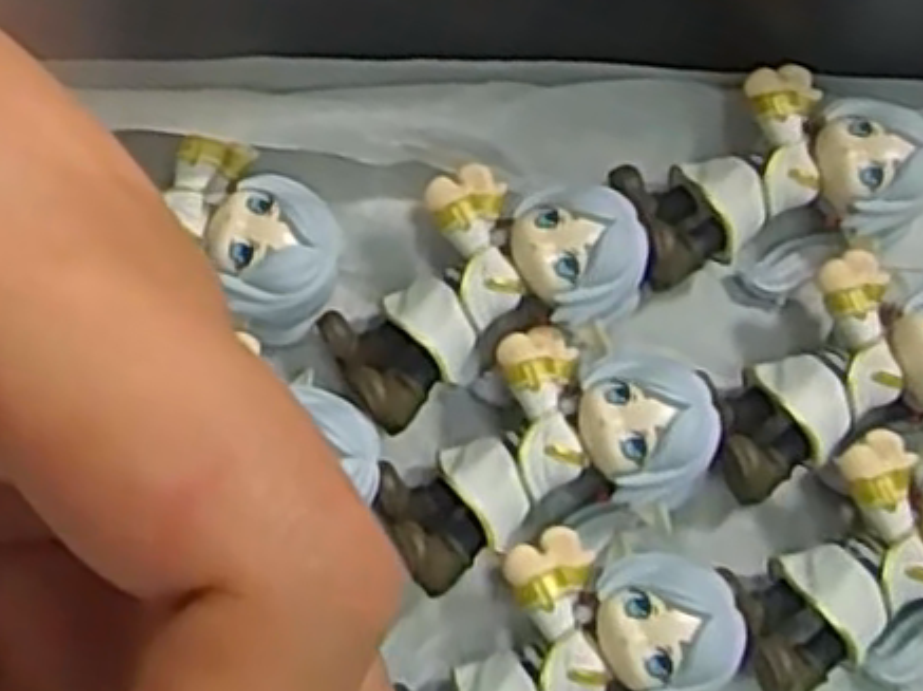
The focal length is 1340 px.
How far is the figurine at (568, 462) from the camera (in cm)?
24.7
